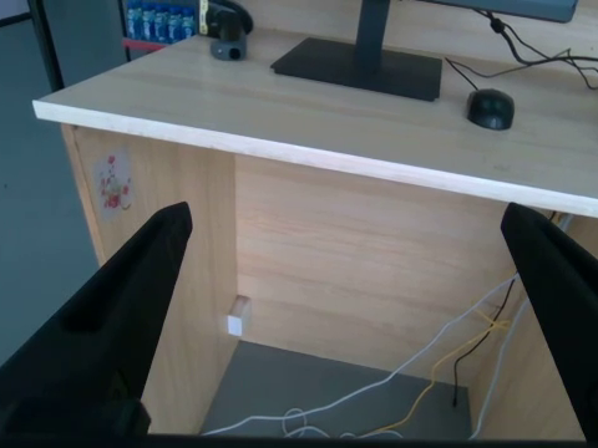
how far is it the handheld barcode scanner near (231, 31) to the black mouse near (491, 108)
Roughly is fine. 14 in
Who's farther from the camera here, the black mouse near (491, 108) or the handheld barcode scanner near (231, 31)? The handheld barcode scanner
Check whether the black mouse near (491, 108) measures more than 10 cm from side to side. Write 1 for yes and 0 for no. 0
